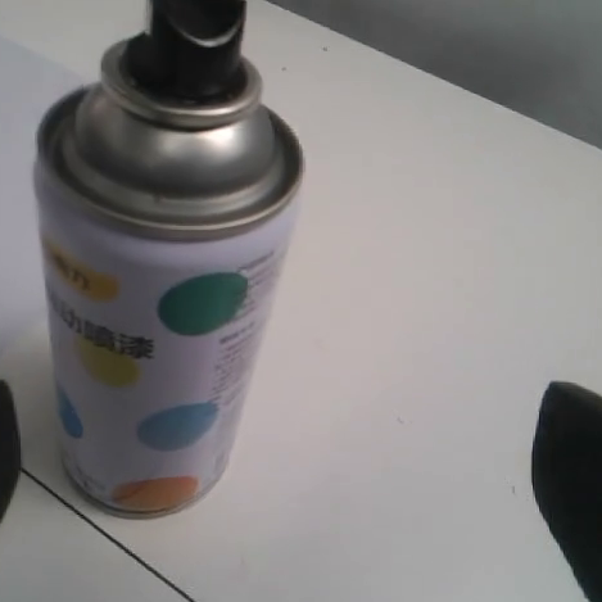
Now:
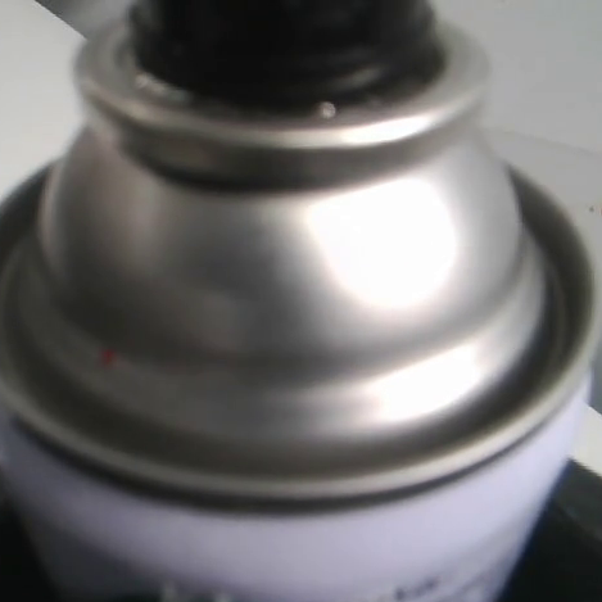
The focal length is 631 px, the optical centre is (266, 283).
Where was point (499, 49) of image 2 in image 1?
out of view
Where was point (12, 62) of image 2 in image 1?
out of view
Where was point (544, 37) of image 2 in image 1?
out of view
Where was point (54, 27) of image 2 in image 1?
out of view
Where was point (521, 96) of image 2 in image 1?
out of view
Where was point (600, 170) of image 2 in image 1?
out of view
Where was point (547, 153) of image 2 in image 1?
out of view
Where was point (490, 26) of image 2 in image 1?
out of view
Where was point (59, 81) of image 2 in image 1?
out of view
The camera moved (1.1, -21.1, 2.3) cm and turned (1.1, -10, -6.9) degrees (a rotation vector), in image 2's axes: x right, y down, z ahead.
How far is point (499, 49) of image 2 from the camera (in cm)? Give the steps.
Match in image 1: out of view, so can't triangulate
Estimated depth: about 41.6 cm
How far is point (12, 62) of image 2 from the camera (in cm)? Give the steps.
Match in image 1: out of view, so can't triangulate
Estimated depth: about 63.0 cm
